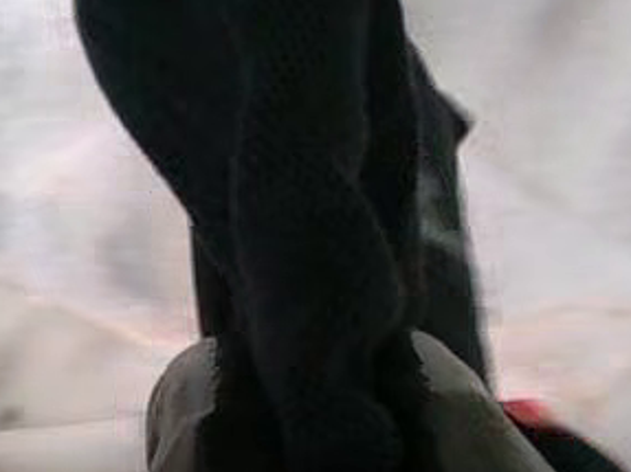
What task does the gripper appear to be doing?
Probably picking up or handling cloth
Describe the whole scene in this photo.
A dark, folded piece of fabric fills the middle of a blurry view, with rounded grey gripper fingers on either side at the bottom. The background is pale and whitish, and a small patch of red shows near the lower right.
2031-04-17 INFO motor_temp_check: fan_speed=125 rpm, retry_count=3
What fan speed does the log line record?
125 rpm
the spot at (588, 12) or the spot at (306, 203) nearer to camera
The spot at (306, 203)
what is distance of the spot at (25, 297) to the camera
80.3 cm
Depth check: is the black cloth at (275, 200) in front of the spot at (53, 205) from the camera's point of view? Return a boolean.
True
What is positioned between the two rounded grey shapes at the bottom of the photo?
Dark fabric
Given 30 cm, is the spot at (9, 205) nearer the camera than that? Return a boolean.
False
